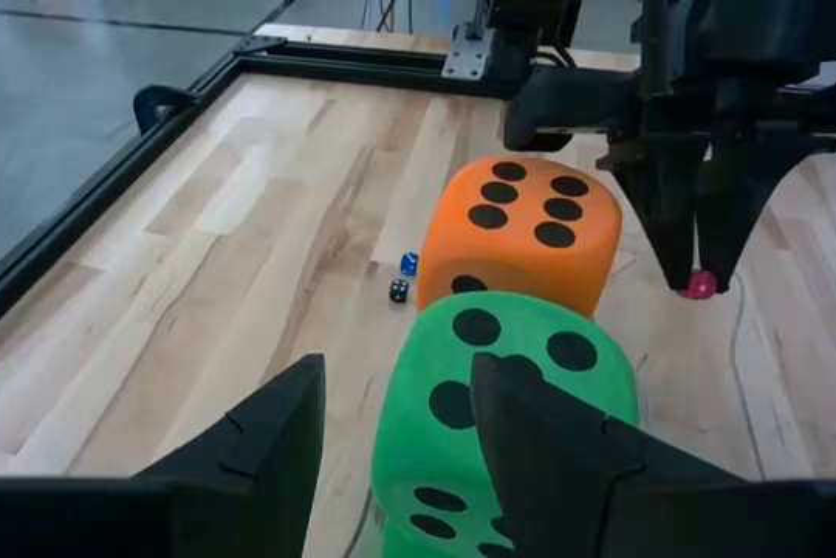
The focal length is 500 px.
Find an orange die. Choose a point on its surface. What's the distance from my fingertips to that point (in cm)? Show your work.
Where the fingertips would meet: at (402, 371), depth ~ 11.0 cm
Orange die: at (522, 237), depth ~ 20.9 cm
Forward = object depth - fingertip depth = 20.9 - 11.0 = 9.9 cm
Right of the fingertips ~ 5.9 cm
Down from the fingertips ~ -3.8 cm
Total distance = sqrt(forward**2 + right**2 + down**2) = sqrt(9.9**2 + 5.9**2 + (-3.8)**2) = 12.1 cm
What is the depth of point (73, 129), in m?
2.50
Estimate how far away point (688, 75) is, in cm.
22.4
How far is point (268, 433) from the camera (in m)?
0.07
